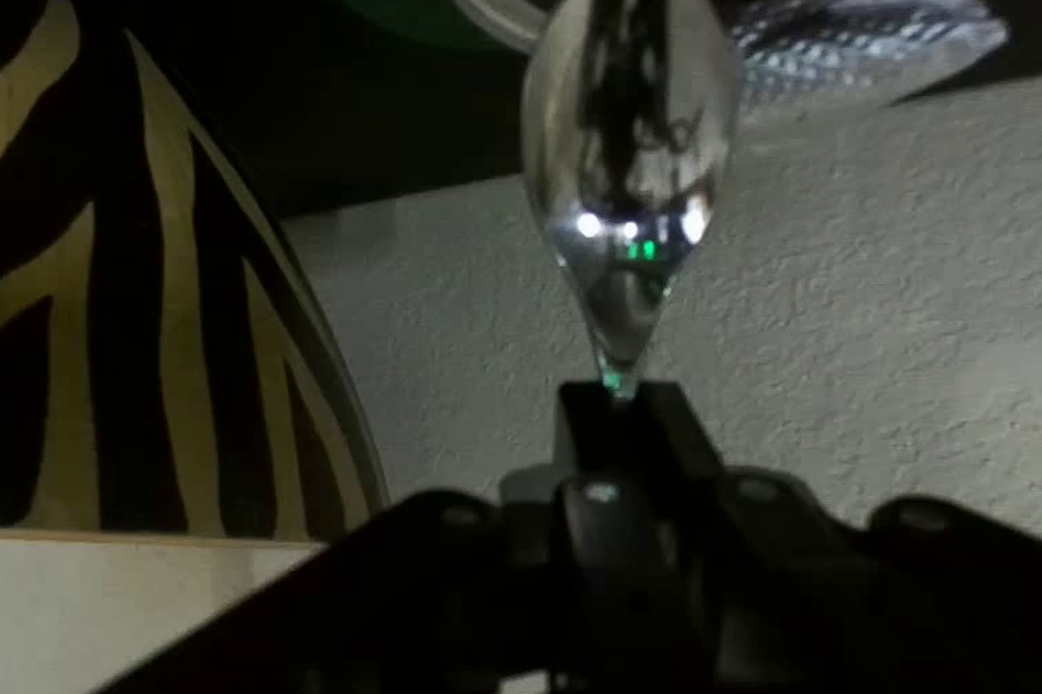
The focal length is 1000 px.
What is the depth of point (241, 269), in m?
0.26
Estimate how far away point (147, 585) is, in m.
0.51
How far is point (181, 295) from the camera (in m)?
0.24
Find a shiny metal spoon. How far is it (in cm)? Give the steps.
Pixel: (632, 74)
Endpoints: (523, 145), (715, 201)
Size in the image = √((715 - 523)² + (201 - 145)²) = 200 px
Actual size ≈ 3.2 cm
Depth = focal length × actual size / size in the image = 1000 × 3.2 / 200 = 16.0 cm
